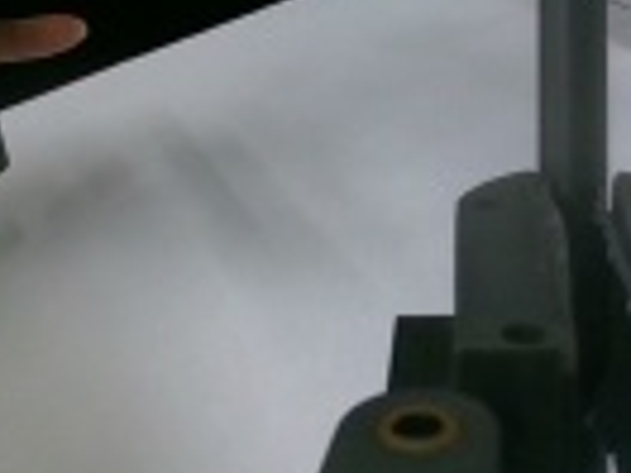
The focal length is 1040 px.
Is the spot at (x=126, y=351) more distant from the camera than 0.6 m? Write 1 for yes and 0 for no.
0
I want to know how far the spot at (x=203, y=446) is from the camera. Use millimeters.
261 mm
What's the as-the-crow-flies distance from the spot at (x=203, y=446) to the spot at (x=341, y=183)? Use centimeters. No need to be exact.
11 cm
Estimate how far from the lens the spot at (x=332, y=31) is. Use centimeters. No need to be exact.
46 cm
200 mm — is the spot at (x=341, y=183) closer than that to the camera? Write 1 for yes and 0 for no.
0
